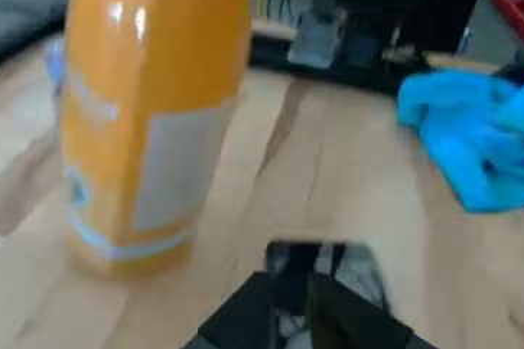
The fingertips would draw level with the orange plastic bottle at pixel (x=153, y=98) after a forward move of 0.112m.
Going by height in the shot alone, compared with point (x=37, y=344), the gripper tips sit higher.
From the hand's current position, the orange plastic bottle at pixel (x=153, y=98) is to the left.
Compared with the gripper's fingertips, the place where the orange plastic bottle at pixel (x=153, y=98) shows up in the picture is higher.
